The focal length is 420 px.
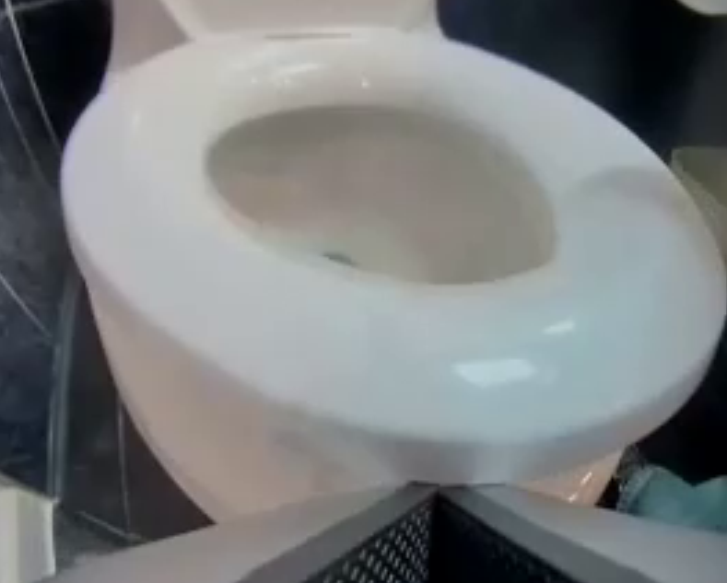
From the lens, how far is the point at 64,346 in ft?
2.048

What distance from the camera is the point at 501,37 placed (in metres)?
0.746

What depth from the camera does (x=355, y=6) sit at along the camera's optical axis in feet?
1.351

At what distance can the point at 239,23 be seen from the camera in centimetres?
39.4

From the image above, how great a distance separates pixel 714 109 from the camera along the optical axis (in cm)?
56.9

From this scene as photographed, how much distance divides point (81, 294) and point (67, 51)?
1.362ft

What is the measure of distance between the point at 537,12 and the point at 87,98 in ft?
2.905

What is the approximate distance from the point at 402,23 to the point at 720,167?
616 millimetres

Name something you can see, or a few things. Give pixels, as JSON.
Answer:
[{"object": "seat", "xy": [637, 255]}]

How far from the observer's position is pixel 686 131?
2.111 ft

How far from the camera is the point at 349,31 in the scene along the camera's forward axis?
421 millimetres

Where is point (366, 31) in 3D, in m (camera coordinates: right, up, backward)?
(-0.004, 0.290, -0.419)

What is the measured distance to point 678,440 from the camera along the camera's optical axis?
58.1 cm

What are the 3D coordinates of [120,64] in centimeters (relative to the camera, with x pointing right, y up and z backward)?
(-28.8, 25.4, -42.1)

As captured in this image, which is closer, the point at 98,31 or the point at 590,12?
the point at 98,31

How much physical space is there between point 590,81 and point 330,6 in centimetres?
71.2
